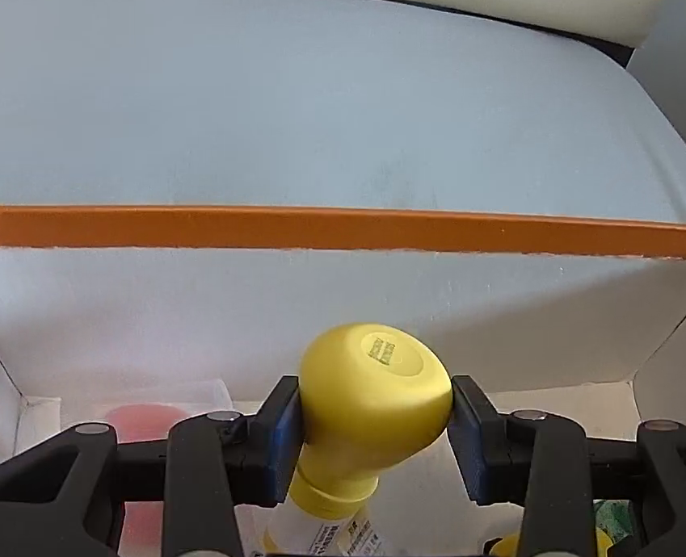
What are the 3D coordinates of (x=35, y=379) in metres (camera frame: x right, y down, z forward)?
(-0.139, 0.047, 0.245)

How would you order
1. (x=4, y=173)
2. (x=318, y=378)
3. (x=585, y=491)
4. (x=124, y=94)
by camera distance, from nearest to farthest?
(x=585, y=491)
(x=318, y=378)
(x=4, y=173)
(x=124, y=94)

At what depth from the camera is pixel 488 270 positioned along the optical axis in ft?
0.735

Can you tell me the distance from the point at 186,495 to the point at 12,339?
186 mm

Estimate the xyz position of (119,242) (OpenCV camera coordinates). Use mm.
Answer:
(-76, -11, 195)

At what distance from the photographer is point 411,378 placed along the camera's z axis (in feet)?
0.415

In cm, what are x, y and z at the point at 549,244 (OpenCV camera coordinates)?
(7.7, -1.2, 21.7)

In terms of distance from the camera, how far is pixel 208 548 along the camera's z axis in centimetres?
6.7

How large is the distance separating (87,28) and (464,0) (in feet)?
1.247

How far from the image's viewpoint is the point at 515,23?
23.65 inches

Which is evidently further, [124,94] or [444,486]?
[124,94]

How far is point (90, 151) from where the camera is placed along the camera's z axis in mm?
392

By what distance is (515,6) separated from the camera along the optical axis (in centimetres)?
58.1

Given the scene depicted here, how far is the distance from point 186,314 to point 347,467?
11.2cm

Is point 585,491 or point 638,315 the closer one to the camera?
point 585,491

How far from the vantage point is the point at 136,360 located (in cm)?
24.1

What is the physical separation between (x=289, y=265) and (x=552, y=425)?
0.425ft

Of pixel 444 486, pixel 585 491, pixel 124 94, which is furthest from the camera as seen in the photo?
pixel 124 94

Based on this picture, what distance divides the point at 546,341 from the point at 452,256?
0.080 meters

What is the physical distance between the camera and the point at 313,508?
151 millimetres

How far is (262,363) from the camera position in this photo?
0.249 metres

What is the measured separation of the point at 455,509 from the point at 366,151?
267 mm

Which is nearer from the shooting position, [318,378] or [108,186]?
[318,378]
